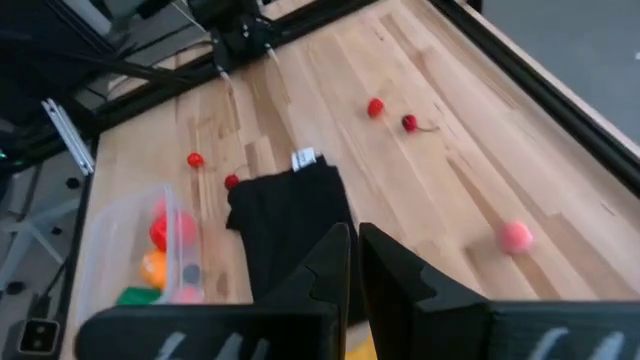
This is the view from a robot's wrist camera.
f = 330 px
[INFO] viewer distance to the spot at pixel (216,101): 65.1 cm
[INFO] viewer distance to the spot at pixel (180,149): 60.3 cm
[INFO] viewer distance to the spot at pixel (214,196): 51.4 cm
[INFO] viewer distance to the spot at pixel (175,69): 69.4 cm
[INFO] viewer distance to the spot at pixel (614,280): 30.7 cm
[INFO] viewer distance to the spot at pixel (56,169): 211.1 cm
